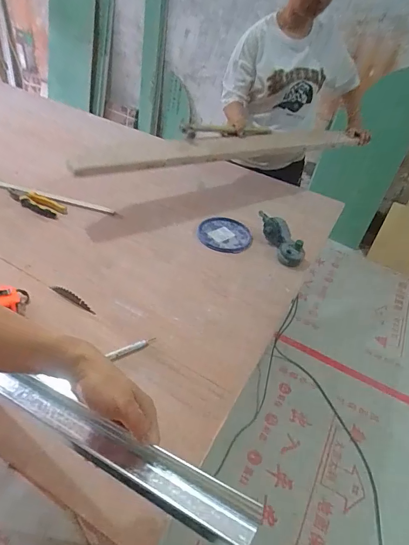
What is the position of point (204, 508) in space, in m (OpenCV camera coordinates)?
(0.000, 0.237, 0.365)

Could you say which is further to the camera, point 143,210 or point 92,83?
point 92,83

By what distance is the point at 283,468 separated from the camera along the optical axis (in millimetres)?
1321

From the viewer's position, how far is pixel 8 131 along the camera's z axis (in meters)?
1.36

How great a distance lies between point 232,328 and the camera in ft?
2.60

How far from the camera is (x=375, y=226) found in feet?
8.56

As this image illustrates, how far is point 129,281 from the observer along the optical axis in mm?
855

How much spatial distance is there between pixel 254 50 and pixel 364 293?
144.4 cm

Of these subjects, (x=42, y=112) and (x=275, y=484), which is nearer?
(x=275, y=484)

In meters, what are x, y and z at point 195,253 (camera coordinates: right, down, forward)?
(-0.024, -0.051, 0.972)

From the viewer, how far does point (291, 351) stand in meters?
1.69

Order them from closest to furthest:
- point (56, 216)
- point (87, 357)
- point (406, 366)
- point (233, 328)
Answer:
point (87, 357), point (233, 328), point (56, 216), point (406, 366)

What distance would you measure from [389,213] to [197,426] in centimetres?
222.6

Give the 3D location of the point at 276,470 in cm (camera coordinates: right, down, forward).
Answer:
(26.1, 71.7, 131.6)

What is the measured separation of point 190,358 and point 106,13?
2.16 meters

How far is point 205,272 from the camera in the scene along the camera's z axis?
3.014 feet

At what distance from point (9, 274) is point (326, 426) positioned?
1.27 metres

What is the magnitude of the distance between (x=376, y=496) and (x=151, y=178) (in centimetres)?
136.3

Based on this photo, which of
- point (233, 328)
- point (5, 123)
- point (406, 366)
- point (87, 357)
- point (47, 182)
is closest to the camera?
point (87, 357)

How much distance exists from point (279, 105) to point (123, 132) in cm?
62.2

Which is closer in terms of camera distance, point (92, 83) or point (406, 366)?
point (406, 366)

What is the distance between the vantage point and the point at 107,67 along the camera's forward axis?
2239 mm

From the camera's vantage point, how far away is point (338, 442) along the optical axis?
1.40 m
